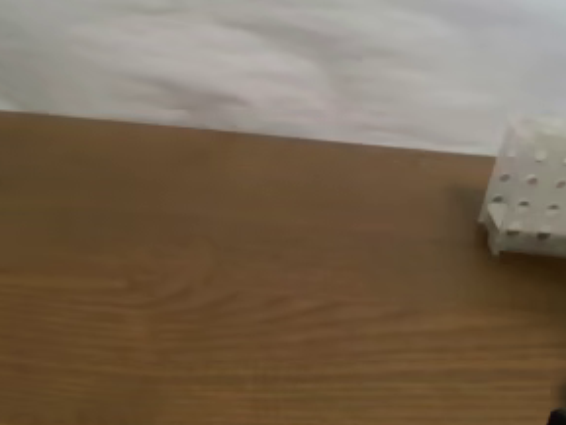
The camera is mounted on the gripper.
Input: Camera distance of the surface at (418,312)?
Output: 41.4 centimeters
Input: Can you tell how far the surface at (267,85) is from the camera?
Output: 60.4 centimeters
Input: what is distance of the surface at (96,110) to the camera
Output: 60.9 centimeters
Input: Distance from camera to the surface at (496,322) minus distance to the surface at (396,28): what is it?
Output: -16.6 centimeters
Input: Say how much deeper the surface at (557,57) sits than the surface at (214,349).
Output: 23.8 centimeters
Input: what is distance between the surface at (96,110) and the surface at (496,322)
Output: 40.8 centimeters
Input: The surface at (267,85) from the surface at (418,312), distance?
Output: 28.3 centimeters
